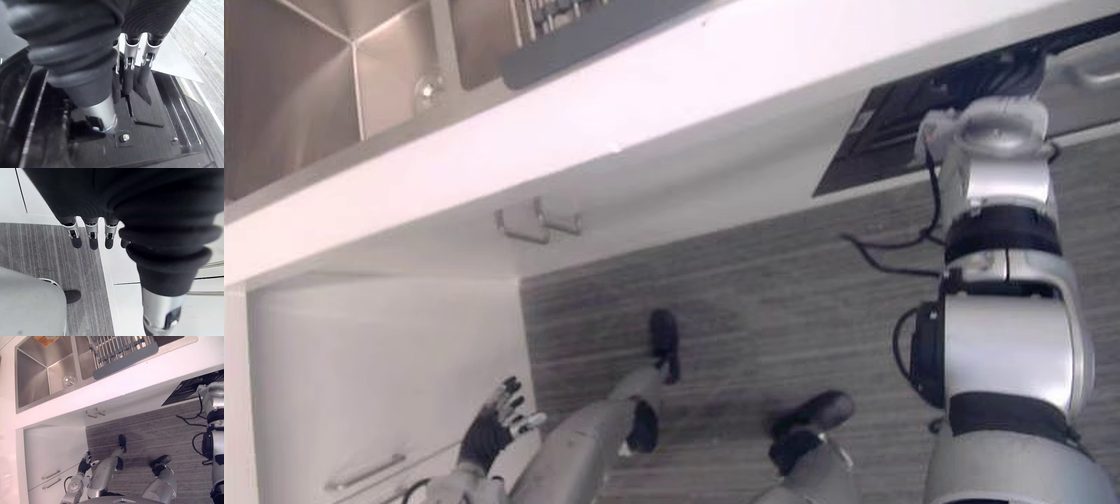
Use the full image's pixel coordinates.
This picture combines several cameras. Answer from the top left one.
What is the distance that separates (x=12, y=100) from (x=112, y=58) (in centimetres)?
9.0

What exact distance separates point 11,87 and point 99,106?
0.078 metres

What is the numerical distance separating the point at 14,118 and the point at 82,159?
0.065 metres

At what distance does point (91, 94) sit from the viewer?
0.060m

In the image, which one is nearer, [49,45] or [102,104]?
[49,45]

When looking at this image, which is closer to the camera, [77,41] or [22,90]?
[77,41]

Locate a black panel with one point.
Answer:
(150, 136)

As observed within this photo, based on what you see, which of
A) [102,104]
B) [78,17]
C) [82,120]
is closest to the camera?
[78,17]

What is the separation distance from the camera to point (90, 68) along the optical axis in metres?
0.052

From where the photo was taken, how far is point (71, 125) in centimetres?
9.6

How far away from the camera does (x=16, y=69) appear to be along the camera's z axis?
9.3cm

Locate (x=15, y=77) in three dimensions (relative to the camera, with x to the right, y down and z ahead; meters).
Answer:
(-0.081, -0.009, 0.090)

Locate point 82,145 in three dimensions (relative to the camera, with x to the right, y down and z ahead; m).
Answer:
(-0.023, 0.050, 0.091)

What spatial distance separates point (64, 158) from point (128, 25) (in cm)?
10.9

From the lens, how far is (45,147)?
87mm

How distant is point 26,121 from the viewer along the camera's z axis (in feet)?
0.294

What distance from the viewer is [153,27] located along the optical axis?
63mm

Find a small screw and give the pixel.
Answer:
(123, 137)

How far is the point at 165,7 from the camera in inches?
2.01
